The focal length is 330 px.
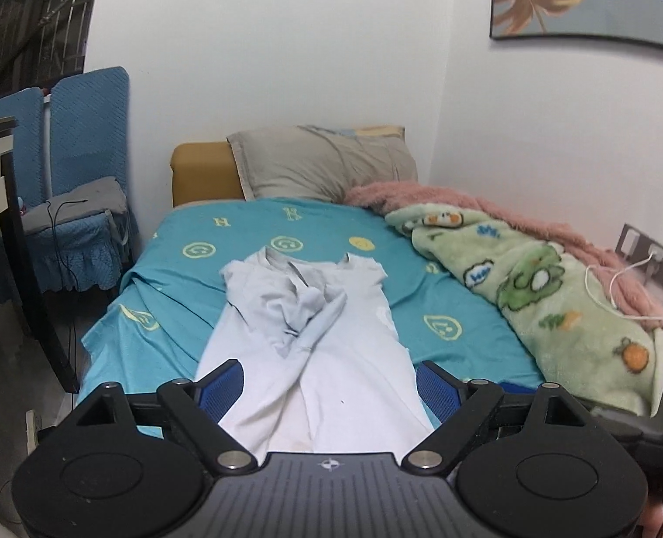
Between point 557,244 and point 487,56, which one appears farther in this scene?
point 487,56

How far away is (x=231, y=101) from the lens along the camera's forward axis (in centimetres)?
106.9

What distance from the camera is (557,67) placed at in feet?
2.24

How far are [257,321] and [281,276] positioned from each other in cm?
12.4

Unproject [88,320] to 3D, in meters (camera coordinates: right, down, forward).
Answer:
(-0.878, 0.173, 0.929)

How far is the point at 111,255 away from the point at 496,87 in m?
1.44

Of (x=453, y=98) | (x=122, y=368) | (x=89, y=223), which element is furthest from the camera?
(x=453, y=98)

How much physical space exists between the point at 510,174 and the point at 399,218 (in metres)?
0.49

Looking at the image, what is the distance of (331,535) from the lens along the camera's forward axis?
3.9cm

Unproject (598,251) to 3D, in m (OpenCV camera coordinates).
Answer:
(0.567, -0.048, 0.522)

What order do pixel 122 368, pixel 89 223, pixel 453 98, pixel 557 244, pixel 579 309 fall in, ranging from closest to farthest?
pixel 122 368
pixel 579 309
pixel 557 244
pixel 89 223
pixel 453 98

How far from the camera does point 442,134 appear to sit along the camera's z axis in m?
1.32

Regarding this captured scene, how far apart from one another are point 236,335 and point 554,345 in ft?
1.56

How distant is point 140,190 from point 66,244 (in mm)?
467

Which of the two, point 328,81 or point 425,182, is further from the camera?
point 425,182

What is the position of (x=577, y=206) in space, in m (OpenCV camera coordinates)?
(0.705, -0.193, 0.730)

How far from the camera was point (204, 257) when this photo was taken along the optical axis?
642 mm

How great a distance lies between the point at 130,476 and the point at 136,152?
1336 mm

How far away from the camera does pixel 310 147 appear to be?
1.05m

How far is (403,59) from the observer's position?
1149 millimetres

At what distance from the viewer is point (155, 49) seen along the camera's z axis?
0.89 meters

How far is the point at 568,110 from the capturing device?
0.69 metres

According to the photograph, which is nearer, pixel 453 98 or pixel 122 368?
pixel 122 368
